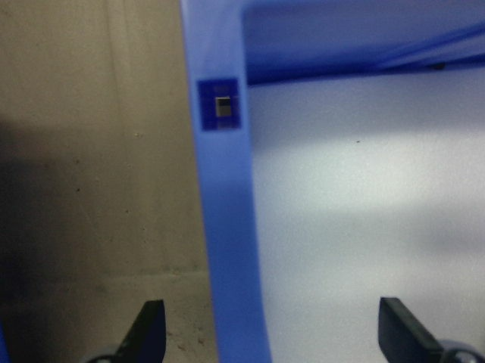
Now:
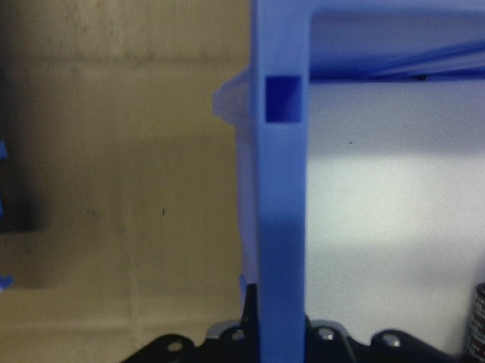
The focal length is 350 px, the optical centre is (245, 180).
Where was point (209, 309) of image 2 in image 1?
out of view
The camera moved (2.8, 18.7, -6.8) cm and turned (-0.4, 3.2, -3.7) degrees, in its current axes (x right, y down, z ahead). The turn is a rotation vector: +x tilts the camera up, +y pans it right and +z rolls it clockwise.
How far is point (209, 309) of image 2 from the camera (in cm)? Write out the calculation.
Match in image 1: out of view, so can't triangulate
Estimated depth ≈ 33.2 cm
